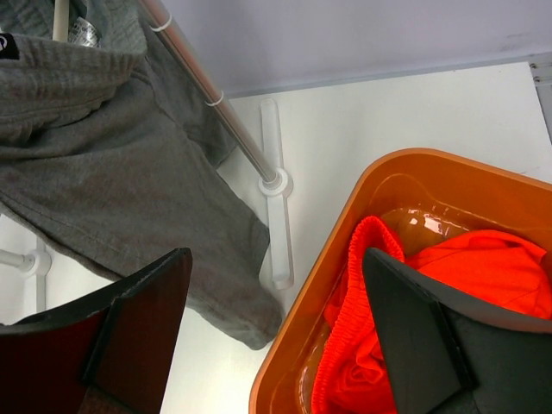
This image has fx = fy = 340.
- Is the basket @ (362, 186) beyond where the jaws end up after a 100 mm advance along their pointing direction?
- yep
- Q: lateral offset of the basket @ (362, 186) from the end effector's fingertips. In mm, please.
- right by 101 mm
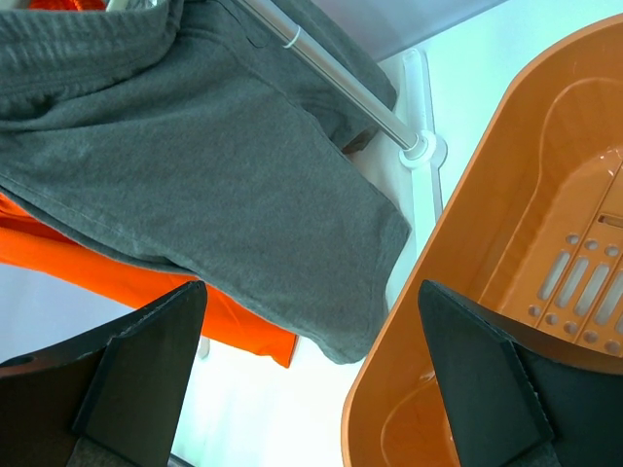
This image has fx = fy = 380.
- Is the basket @ (506, 243) beyond where the jaws end up after a 60 mm advance along their pointing direction?
- yep
- Q: lateral offset of the basket @ (506, 243) from the end effector's fingertips. In mm, please.
- right by 180 mm
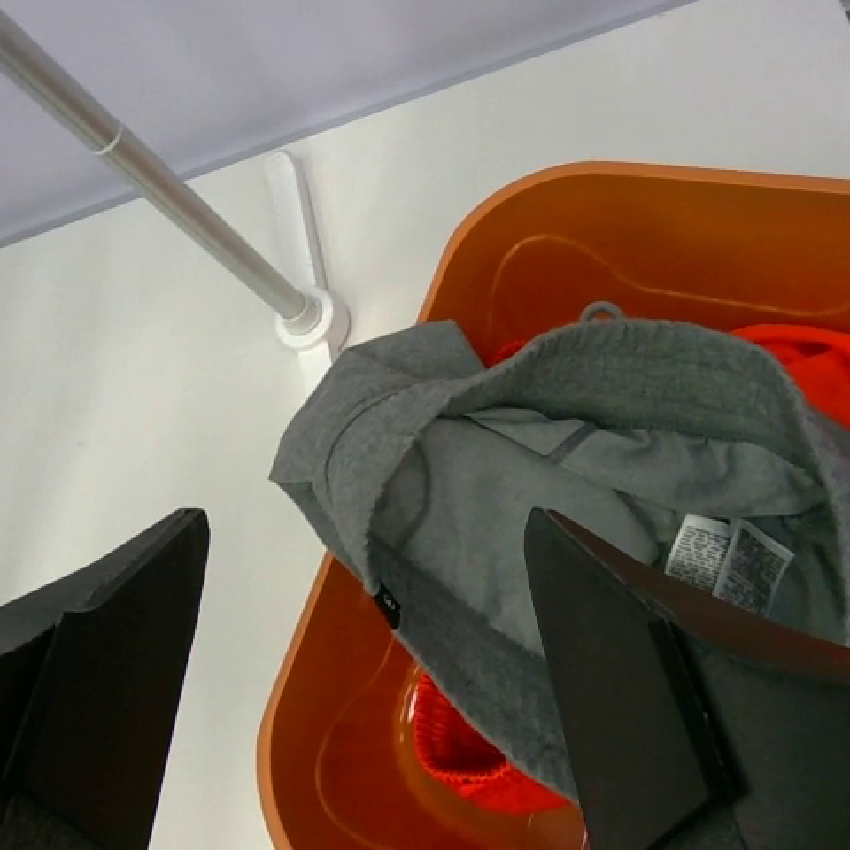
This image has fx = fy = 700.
- Is the grey shorts @ (594, 468) beyond where the jaws end up after a 51 mm advance along their pointing direction?
- yep
- Q: lateral offset of the grey shorts @ (594, 468) from the end effector's fingertips. In mm, please.
- right by 104 mm
